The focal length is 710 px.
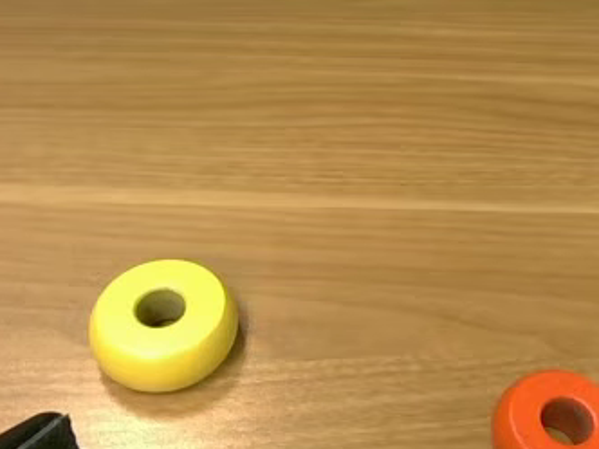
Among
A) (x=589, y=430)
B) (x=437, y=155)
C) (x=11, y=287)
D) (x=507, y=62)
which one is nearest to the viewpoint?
(x=589, y=430)

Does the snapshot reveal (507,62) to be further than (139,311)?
Yes

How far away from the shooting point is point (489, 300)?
27.1 cm

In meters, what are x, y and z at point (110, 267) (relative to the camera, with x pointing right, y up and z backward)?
(-0.071, -0.017, -0.286)

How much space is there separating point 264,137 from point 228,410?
0.15 m

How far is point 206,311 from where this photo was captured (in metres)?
0.24

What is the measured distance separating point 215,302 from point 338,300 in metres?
0.05

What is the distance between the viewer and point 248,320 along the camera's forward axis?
0.874 ft

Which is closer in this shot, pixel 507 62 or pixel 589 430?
pixel 589 430

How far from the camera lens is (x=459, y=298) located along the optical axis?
27.2cm

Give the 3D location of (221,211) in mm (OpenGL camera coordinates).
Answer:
(-32, 5, -308)

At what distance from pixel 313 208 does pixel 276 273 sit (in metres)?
0.04

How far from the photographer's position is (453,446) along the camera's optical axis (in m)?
0.23

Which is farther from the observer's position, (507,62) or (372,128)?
(507,62)

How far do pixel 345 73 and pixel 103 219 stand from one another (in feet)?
0.51

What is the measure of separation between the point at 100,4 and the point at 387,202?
0.23m

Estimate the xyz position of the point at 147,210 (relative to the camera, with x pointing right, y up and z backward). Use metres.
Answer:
(-0.063, 0.006, -0.309)

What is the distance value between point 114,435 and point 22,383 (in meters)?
0.04

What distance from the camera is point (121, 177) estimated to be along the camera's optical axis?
1.065ft

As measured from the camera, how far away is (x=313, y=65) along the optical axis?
0.39 m

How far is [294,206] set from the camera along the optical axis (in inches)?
12.24

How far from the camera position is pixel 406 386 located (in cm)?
24.4

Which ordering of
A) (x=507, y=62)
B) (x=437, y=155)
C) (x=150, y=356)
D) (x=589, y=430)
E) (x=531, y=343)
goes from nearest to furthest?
(x=589, y=430)
(x=150, y=356)
(x=531, y=343)
(x=437, y=155)
(x=507, y=62)
